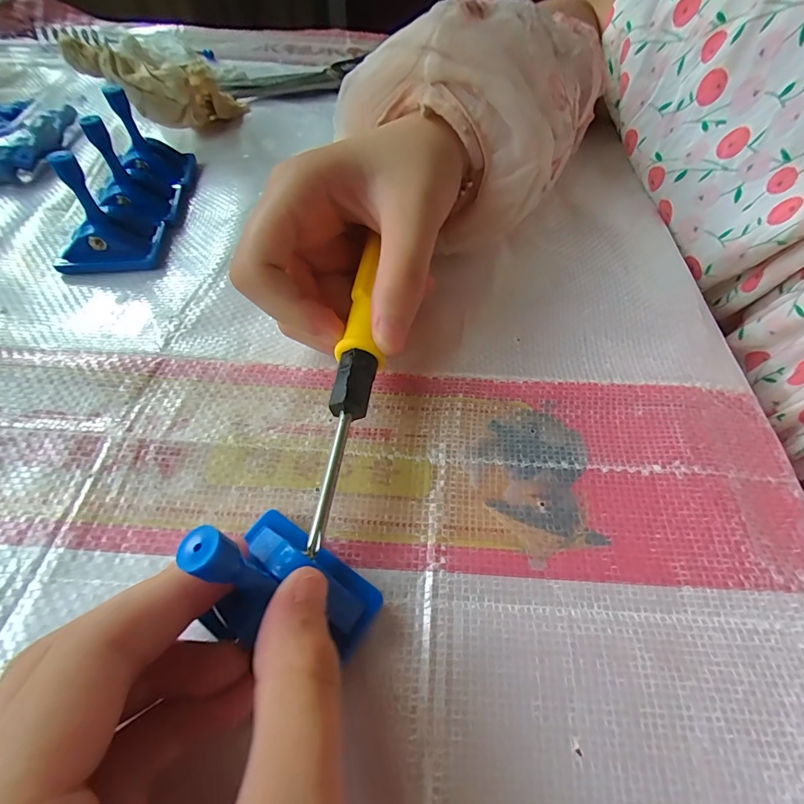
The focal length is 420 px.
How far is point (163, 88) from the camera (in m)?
0.237
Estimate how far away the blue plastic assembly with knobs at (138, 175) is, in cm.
20.7
